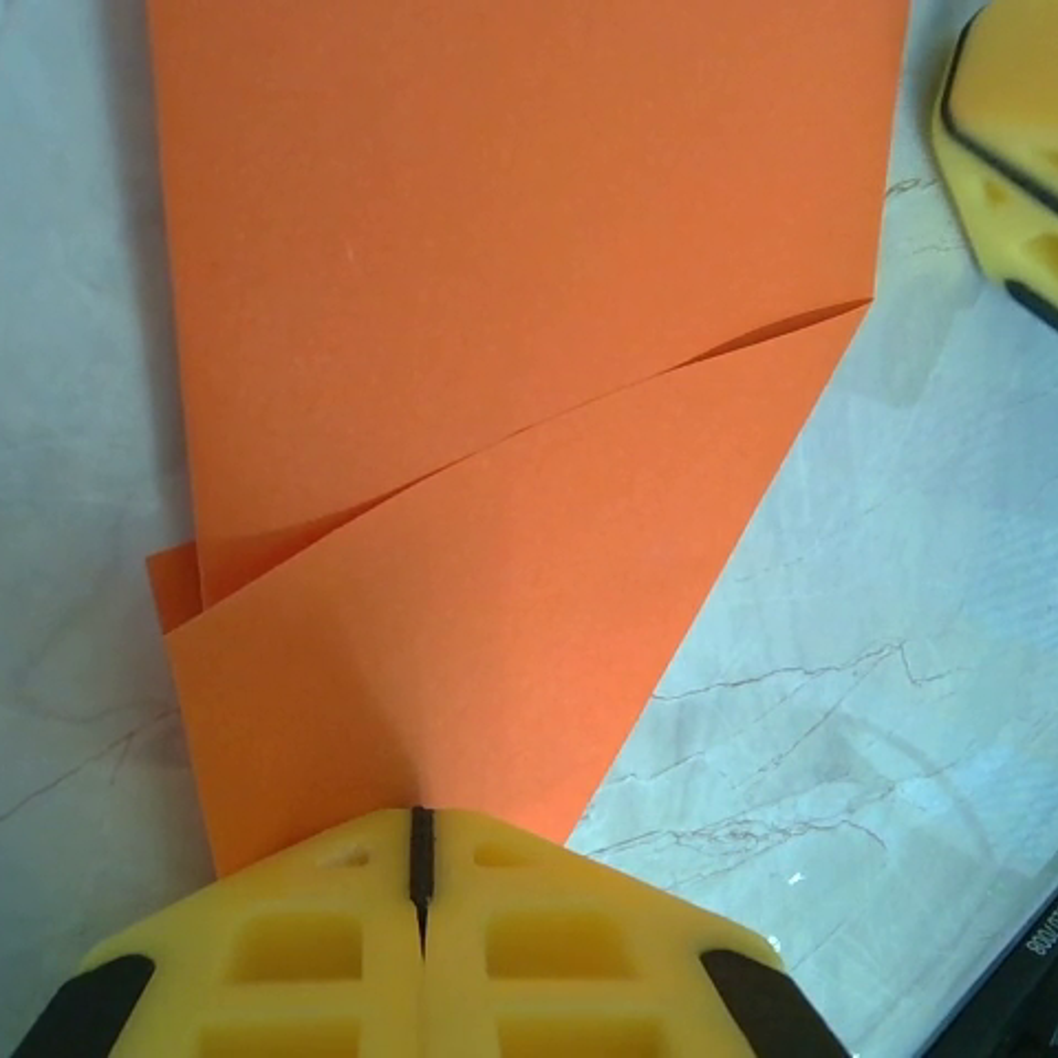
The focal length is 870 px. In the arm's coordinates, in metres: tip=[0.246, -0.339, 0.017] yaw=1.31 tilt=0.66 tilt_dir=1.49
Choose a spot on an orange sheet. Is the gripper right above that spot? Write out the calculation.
Orange sheet: at (468, 225)
Spot straight below the gripper: (420, 857)
Error right in the picture ≈ 0.004 m
Error up in the picture ≈ 0.064 m
Picture right, in the arm's axes = (cos(yaw), sin(yaw)) = (cos(1.31), sin(1.31)) = (0.258, 0.966)
Picture up, in the arm's axes = (-sin(yaw), cos(yaw)) = (-0.966, 0.258)
Move = error right × picture right + error up × picture up = 0.004 × (0.258, 0.966) + 0.064 × (-0.966, 0.258) = (-0.061, 0.020) m
Goal = tip + move = (0.246, -0.339) + (-0.061, 0.020) = (0.185, -0.319) m
Distance to move = √((-0.061)² + 0.020²) = 0.064 m
Lined up (within 0.02 m)? 0.064 ≥ 0.02, so no
